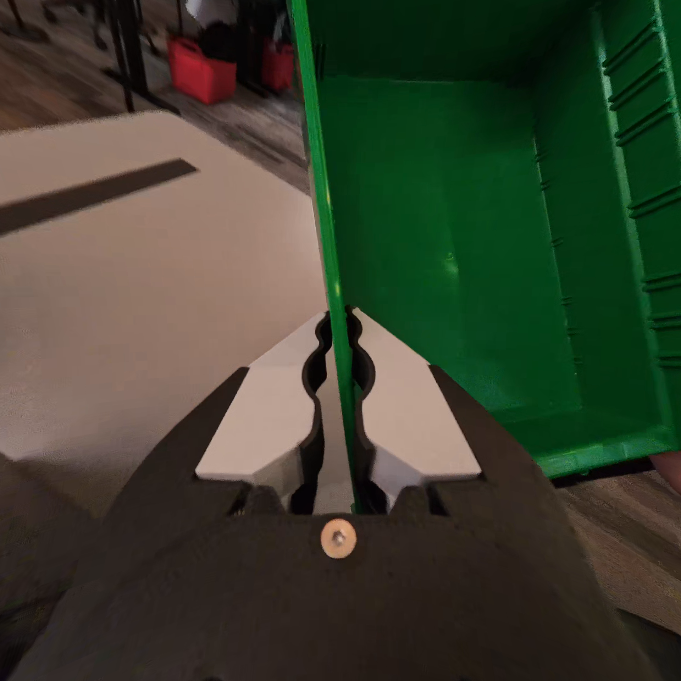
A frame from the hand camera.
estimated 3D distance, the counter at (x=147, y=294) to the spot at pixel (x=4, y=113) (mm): 2020
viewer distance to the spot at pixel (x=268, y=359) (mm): 98
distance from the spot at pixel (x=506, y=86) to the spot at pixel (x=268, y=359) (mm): 274
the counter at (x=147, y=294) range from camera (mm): 350
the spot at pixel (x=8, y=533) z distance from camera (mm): 199
